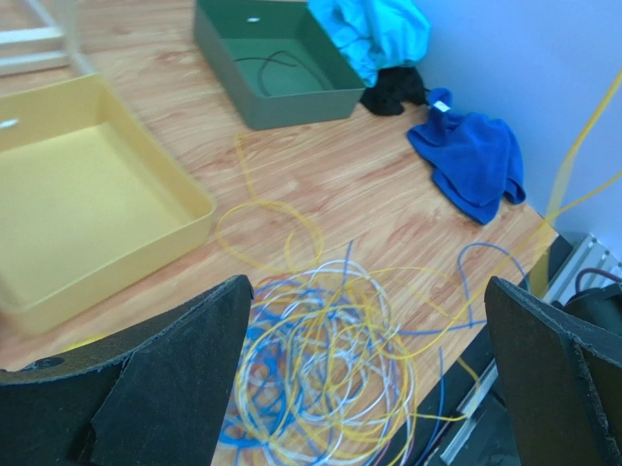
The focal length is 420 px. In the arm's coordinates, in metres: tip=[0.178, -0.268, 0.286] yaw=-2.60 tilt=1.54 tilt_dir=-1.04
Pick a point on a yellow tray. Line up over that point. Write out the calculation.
Yellow tray: at (80, 209)
Spot straight below the gripper: (242, 444)
Error right in the image ≈ -0.196 m
Error up in the image ≈ 0.195 m
Image right, in the arm's axes = (cos(yaw), sin(yaw)) = (cos(-2.60), sin(-2.60)) = (-0.857, -0.516)
Image up, in the arm's axes = (-sin(yaw), cos(yaw)) = (0.516, -0.857)
Move = error right * image right + error up * image up = -0.196 * (-0.857, -0.516) + 0.195 * (0.516, -0.857) = (0.269, -0.066) m
Target = tip + move = (0.178, -0.268) + (0.269, -0.066) = (0.447, -0.334) m
Distance to move = sqrt(0.269^2 + (-0.066)^2) = 0.277 m
Lined up before the move (within 0.02 m)? 0.277 >= 0.02, so no
